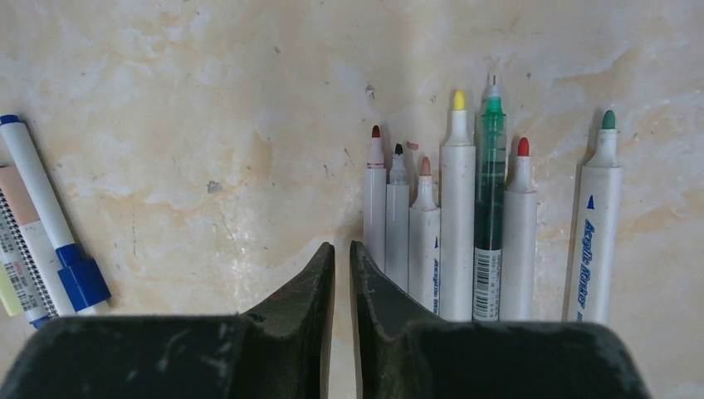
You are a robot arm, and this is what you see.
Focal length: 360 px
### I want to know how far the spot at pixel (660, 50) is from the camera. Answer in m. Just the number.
0.125

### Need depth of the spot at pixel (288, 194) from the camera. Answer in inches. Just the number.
6.4

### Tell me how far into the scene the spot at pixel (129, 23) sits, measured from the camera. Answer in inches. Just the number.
6.5

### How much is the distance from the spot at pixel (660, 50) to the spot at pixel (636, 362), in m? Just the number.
0.119

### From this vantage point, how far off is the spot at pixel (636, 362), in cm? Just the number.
14.3

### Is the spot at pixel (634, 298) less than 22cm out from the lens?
Yes

